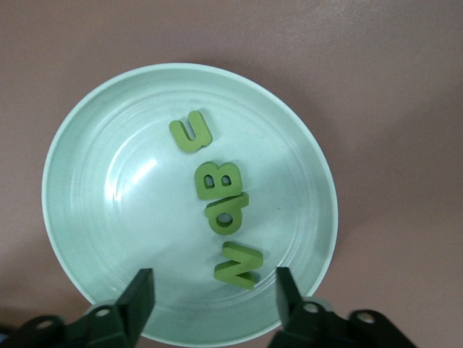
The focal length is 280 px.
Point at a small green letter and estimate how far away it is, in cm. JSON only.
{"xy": [190, 145], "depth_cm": 18.6}
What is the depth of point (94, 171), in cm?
20.3
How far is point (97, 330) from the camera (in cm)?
9.8
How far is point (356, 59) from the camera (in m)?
0.174
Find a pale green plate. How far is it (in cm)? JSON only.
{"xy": [124, 209], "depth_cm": 21.2}
